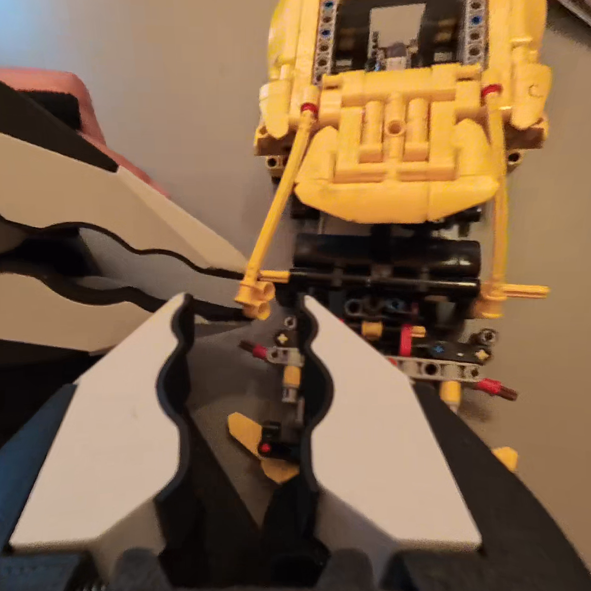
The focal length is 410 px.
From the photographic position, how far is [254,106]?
0.26 metres

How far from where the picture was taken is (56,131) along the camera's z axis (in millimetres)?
124

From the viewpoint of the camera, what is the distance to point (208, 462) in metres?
0.18

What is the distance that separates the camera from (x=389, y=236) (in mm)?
174

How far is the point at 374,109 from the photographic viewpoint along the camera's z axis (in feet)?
0.55

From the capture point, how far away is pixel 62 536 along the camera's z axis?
0.180 feet

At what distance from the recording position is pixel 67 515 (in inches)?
2.28
